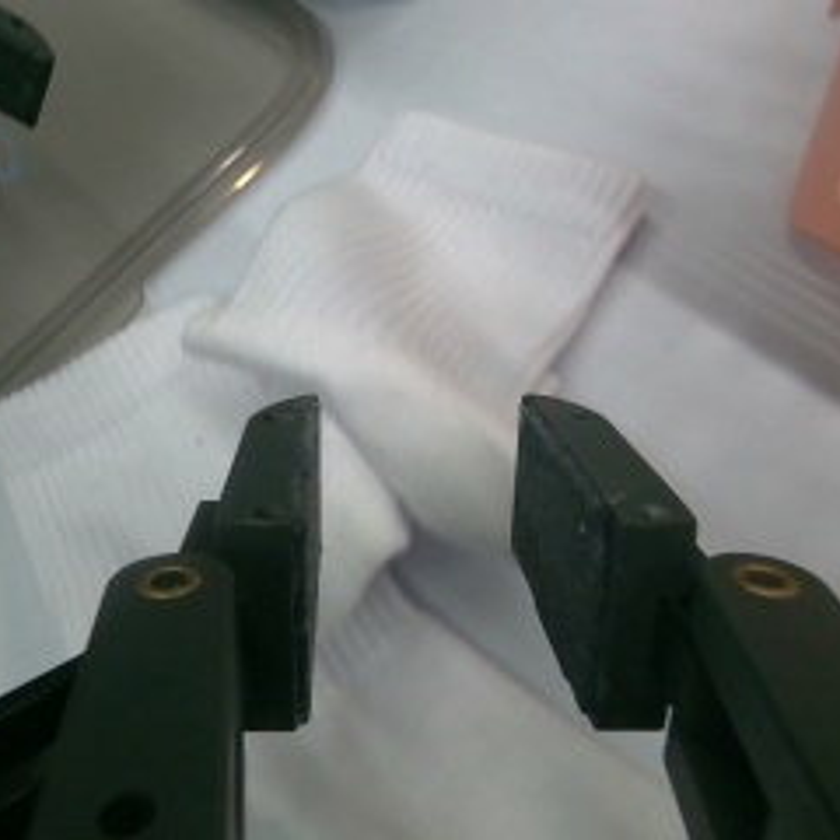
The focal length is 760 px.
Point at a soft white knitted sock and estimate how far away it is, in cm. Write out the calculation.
Location: (418, 288)
Opposite edges: (265, 247), (551, 361)
Size in pixels = √((551 − 265)² + (361 − 247)²) = 308 px
Real size ≈ 6.8 cm
Distance from the camera = focal length × real size / size in pixels = 760 × 6.8 / 308 = 16.8 cm
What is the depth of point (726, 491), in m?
0.15
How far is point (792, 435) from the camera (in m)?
0.15
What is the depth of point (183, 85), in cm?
23.4
